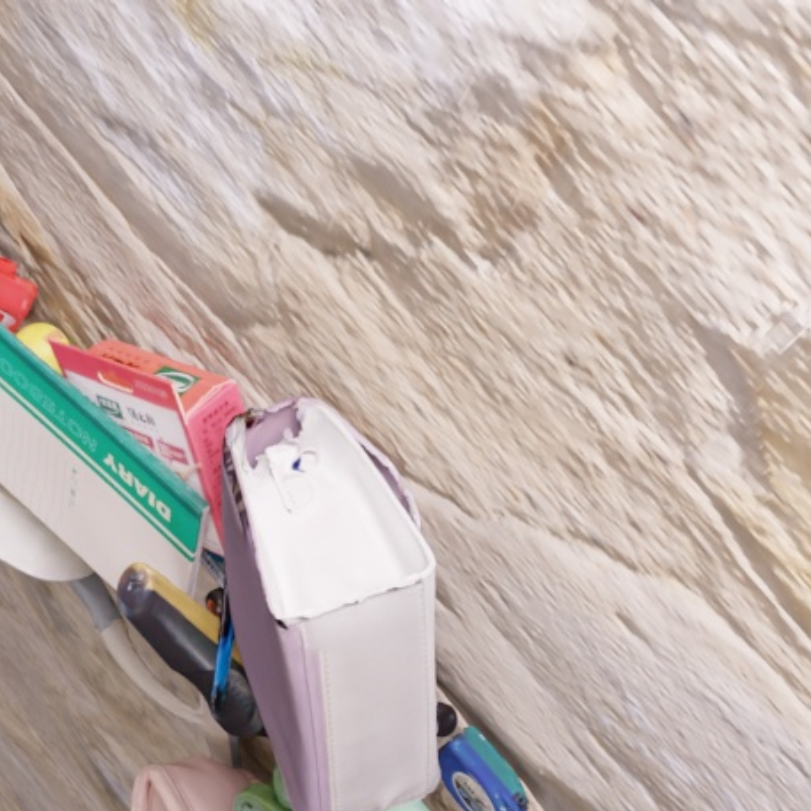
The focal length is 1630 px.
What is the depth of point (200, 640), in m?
0.958
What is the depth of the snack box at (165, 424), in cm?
94.5
